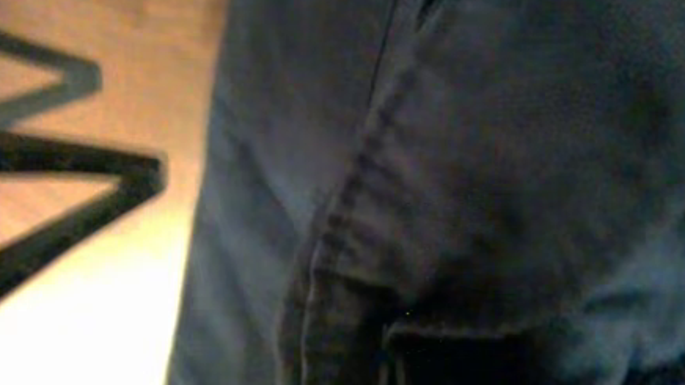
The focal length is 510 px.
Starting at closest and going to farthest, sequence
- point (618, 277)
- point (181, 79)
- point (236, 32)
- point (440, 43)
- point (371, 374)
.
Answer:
1. point (371, 374)
2. point (618, 277)
3. point (440, 43)
4. point (236, 32)
5. point (181, 79)

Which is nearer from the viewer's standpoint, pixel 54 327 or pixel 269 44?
pixel 269 44

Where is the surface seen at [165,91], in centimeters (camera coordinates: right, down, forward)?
(-9.5, -5.5, 28.4)

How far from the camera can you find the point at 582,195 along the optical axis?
0.14 metres

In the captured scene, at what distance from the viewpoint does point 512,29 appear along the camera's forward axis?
0.464 ft

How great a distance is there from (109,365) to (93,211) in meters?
0.25

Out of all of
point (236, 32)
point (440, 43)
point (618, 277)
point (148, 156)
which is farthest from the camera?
point (236, 32)

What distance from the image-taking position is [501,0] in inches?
5.59

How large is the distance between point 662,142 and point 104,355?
0.38m

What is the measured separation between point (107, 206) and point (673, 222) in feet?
0.56

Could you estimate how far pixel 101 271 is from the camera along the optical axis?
0.37 metres

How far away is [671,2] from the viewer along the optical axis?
12.3cm

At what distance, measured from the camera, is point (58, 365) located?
1.467ft

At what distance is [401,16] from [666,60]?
0.272ft

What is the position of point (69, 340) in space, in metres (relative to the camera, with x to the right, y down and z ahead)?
(-0.210, 0.114, 0.422)

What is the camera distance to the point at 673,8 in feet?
0.40

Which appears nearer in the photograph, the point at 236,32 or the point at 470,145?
the point at 470,145

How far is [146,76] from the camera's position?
0.29 metres

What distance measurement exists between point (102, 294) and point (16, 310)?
0.18m

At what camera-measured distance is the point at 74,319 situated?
0.41 m

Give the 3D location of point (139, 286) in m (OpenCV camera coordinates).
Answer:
(-0.127, 0.059, 0.338)

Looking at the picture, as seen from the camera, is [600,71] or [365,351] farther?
[600,71]
